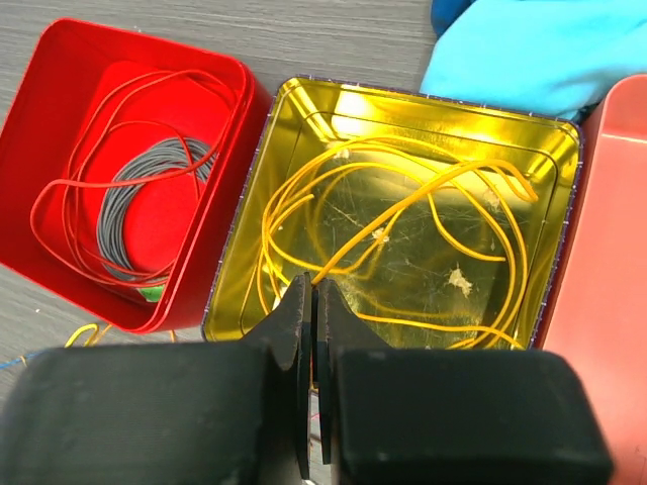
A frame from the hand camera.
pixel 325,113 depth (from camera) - 26.3 centimetres
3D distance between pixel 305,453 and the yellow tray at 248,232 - 18.6 centimetres
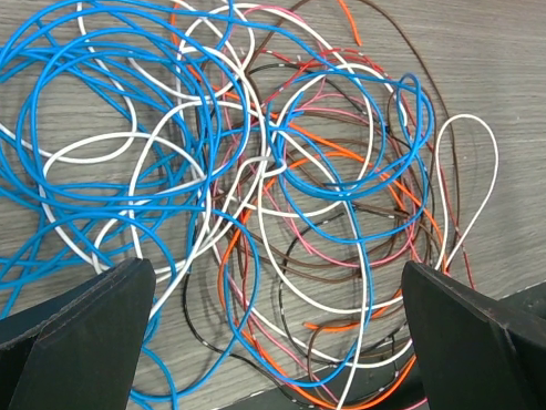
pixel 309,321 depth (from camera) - 23.2 centimetres
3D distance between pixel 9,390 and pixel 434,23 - 31.8 centimetres
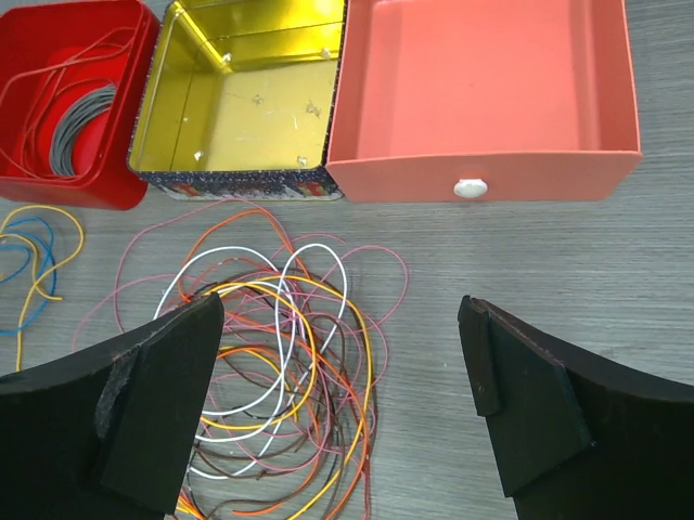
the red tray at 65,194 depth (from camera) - 36.7 centimetres
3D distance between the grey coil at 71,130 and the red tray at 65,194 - 9.7 centimetres
